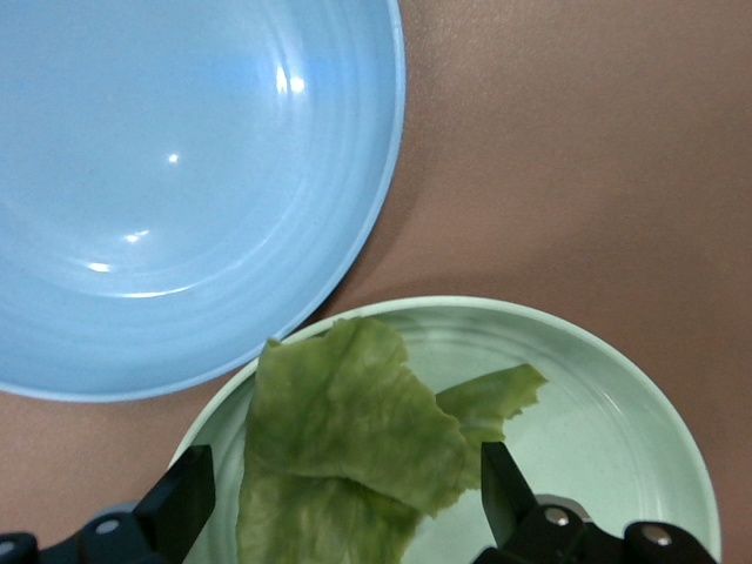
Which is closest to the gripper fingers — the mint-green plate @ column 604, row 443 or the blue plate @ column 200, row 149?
mint-green plate

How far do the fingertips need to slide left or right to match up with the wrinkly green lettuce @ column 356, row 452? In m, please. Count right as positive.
+0.004

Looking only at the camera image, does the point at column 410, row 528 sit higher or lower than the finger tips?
lower

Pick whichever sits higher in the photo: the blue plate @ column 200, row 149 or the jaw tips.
the blue plate @ column 200, row 149

